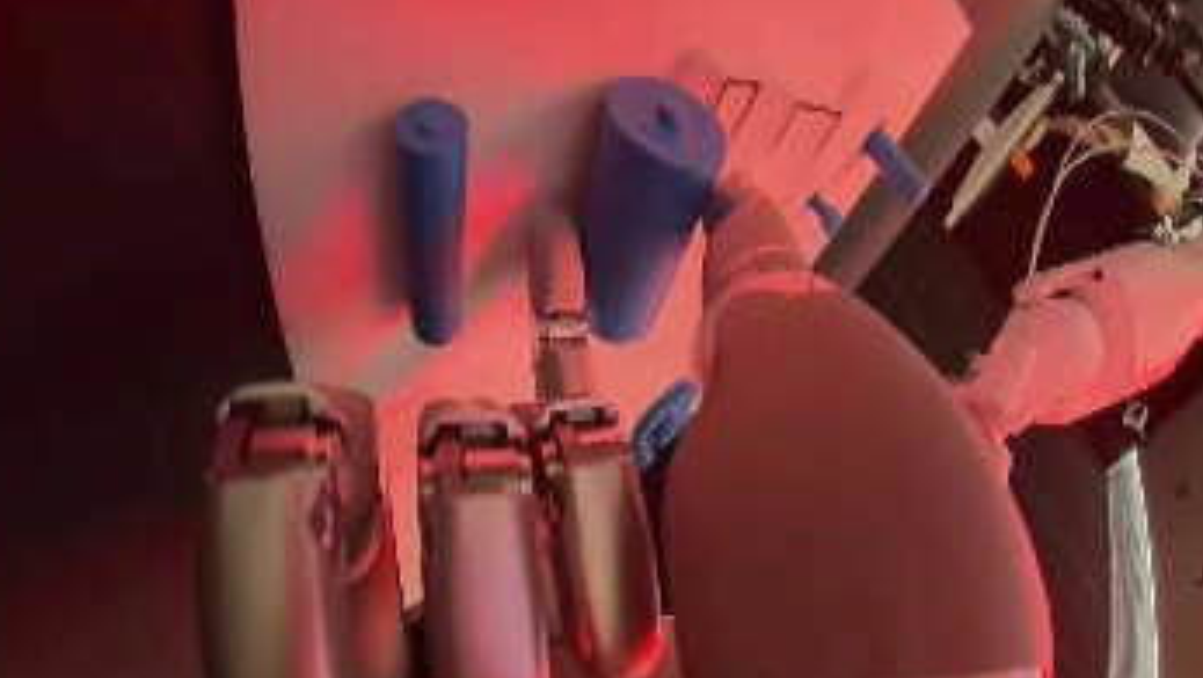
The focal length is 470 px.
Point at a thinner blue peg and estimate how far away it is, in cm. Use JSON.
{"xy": [432, 206], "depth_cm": 8.4}
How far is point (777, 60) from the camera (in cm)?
15.1
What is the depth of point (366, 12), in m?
0.06
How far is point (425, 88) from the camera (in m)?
0.08
